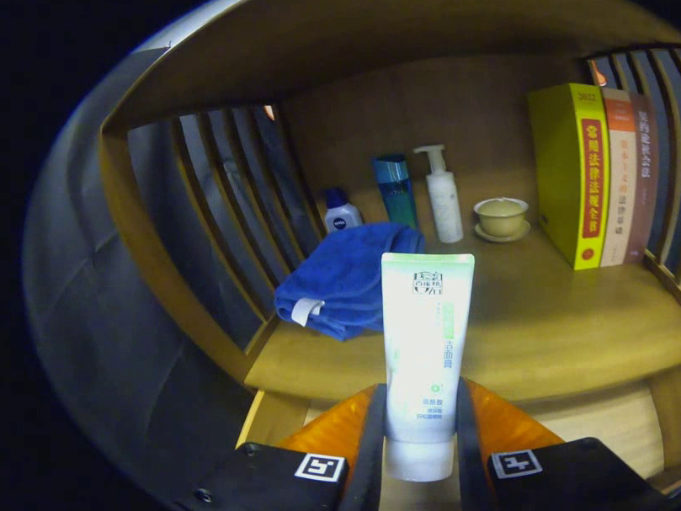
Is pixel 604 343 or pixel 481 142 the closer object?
pixel 604 343

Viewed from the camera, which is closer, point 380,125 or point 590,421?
point 590,421

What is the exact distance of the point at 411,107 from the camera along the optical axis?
0.377 m

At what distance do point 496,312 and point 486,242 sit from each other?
18.9cm

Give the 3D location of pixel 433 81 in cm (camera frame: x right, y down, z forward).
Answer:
(11.6, -32.2, 33.7)

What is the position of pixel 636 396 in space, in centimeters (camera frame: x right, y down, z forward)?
(33.4, 19.4, 13.3)

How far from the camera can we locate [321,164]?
48.8cm

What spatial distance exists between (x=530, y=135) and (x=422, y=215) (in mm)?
260

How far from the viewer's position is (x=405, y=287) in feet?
0.363

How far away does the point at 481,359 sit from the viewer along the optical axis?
0.757 feet

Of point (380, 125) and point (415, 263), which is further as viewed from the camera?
point (380, 125)

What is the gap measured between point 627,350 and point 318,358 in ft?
1.181

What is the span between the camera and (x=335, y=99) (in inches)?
16.11

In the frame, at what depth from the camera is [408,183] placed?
432 mm

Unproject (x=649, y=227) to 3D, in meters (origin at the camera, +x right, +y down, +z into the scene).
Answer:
(0.400, -0.061, 0.190)

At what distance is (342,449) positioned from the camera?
73 mm

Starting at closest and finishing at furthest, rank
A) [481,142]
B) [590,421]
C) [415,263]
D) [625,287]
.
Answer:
1. [415,263]
2. [590,421]
3. [625,287]
4. [481,142]

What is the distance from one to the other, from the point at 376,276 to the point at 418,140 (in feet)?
0.899

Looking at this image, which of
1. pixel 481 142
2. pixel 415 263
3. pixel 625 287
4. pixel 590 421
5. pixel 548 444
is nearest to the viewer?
pixel 548 444

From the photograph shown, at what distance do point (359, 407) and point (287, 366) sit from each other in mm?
245

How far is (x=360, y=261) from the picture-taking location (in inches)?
13.93

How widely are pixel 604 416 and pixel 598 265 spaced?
241mm

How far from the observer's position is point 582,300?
0.229 meters
